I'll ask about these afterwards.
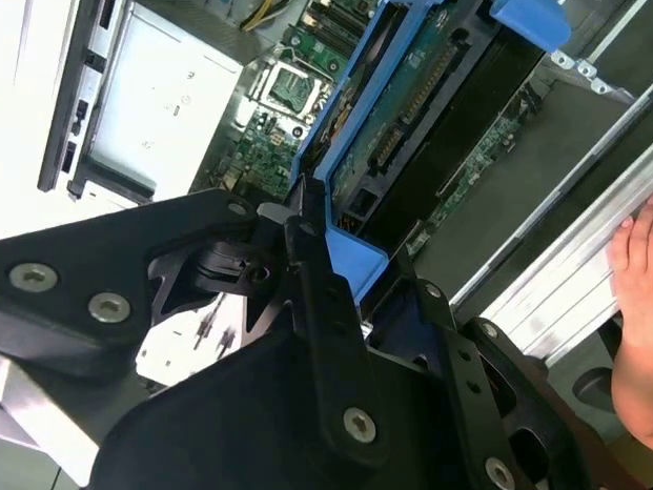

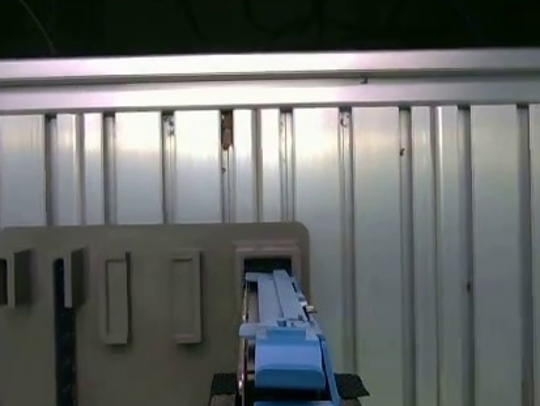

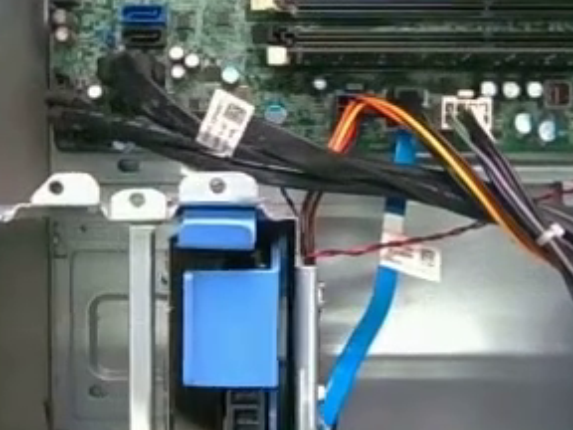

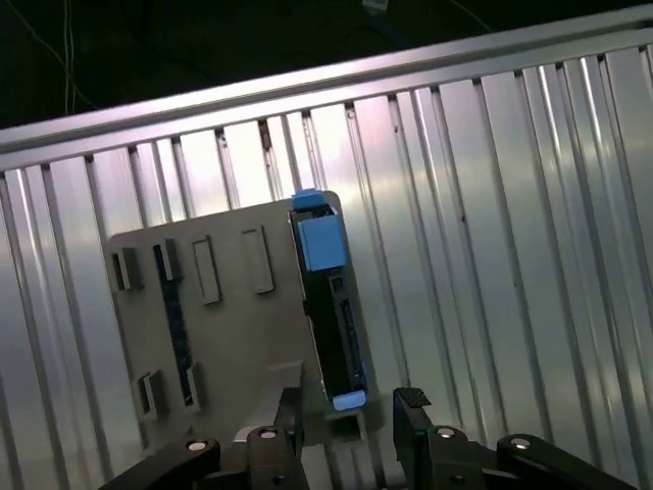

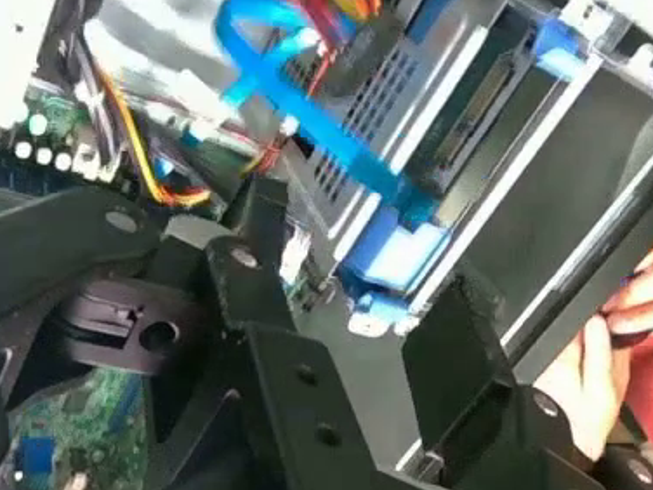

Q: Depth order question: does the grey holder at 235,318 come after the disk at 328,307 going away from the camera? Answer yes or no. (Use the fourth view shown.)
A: yes
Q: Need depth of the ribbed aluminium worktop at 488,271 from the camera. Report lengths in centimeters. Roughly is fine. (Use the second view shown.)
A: around 36cm
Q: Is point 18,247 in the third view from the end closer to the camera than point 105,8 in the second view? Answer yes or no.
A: yes
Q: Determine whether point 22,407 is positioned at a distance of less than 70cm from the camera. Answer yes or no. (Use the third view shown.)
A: yes
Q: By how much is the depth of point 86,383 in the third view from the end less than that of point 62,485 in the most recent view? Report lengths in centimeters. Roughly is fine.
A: 9cm
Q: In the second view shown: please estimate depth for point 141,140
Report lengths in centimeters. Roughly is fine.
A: around 35cm
